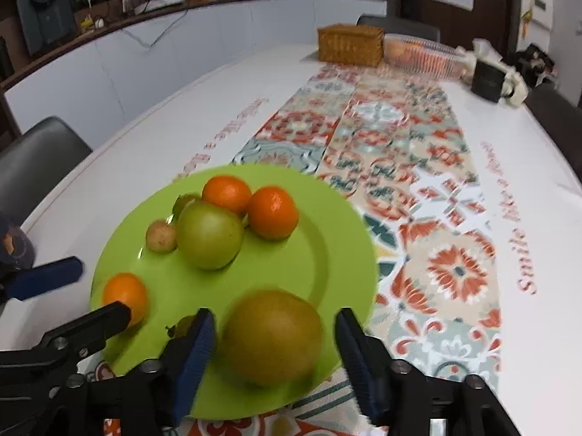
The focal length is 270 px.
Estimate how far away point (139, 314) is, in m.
0.152
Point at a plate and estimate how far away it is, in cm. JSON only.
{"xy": [325, 262], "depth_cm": 18.8}
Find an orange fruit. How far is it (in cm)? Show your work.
Location: (271, 209)
Endpoints: (253, 194), (291, 232)
Size in pixels = sqrt((291 - 253)**2 + (232 - 194)**2) = 54 px
Actual size ~ 3.9 cm
Depth = focal length * actual size / size in pixels = 270 * 3.9 / 54 = 19.5 cm
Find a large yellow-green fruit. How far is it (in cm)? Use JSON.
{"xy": [271, 338], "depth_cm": 9.6}
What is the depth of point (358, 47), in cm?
51.8
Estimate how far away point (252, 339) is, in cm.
9.7
